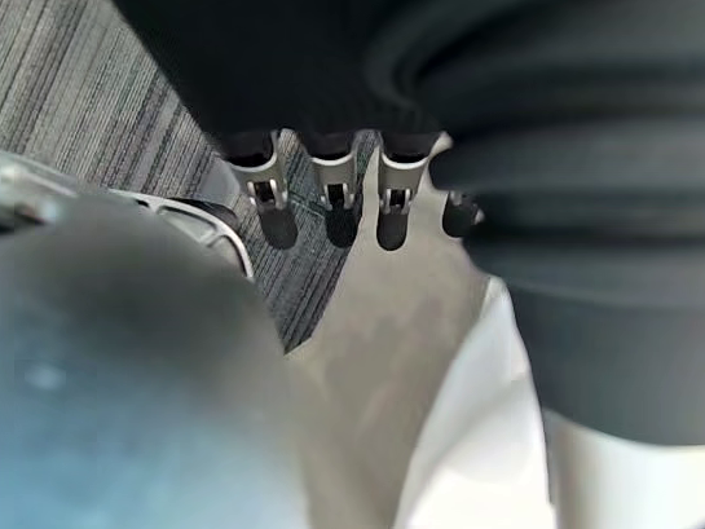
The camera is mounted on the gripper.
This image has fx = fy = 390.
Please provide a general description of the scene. The view looks past a dark robotic hand, whose jointed metal and black fingers hang from the top of the image. Beneath it are a grey striped carpet and a smooth beige-grey surface. A blurred bluish object occupies the lower left, while a black ribbed part and white material appear on the right.
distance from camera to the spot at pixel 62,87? Approximately 20.7 inches.
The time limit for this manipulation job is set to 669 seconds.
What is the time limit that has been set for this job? The time limit for this job is 669 seconds.
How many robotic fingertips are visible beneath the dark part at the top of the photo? There are four robotic fingertips visible.
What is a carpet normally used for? A carpet is normally used to cover a floor, providing comfort underfoot and reducing noise.
